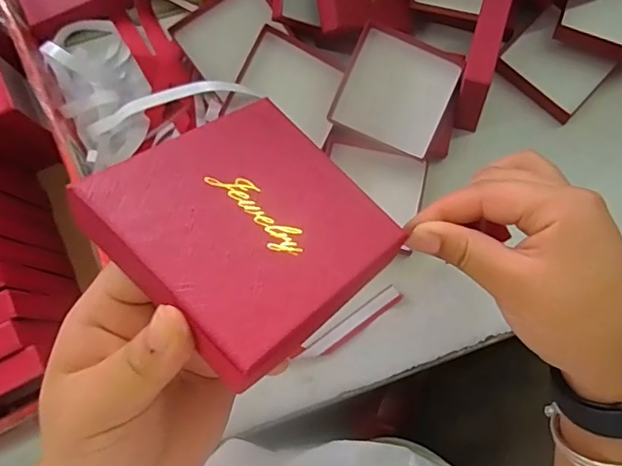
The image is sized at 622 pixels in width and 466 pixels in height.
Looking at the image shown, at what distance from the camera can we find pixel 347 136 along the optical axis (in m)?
0.465

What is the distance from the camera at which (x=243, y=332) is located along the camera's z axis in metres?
0.174

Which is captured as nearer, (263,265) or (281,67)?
(263,265)

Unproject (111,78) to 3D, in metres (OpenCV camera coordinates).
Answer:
(-0.179, -0.143, 0.519)

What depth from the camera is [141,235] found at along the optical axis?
18.4 centimetres

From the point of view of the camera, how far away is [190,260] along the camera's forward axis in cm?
18.3

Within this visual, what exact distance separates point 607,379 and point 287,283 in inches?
5.47

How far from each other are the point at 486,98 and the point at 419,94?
6.8 cm

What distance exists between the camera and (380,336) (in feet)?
1.454

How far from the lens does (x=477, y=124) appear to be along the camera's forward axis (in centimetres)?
46.5

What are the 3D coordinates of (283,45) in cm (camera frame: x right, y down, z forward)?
(-2.2, -16.9, 47.7)

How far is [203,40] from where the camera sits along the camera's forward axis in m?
0.498

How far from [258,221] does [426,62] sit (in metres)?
0.312

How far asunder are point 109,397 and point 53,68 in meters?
0.436

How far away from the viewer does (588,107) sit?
1.482 feet

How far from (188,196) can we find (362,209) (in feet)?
0.219

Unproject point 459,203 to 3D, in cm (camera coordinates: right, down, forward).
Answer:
(6.6, -1.3, 21.9)

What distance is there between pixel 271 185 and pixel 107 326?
7.7cm

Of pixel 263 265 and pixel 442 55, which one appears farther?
pixel 442 55

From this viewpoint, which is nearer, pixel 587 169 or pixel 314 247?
pixel 314 247

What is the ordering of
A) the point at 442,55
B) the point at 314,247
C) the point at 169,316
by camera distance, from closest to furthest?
1. the point at 169,316
2. the point at 314,247
3. the point at 442,55

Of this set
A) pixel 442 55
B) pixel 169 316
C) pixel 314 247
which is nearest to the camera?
pixel 169 316

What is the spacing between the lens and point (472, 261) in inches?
8.39
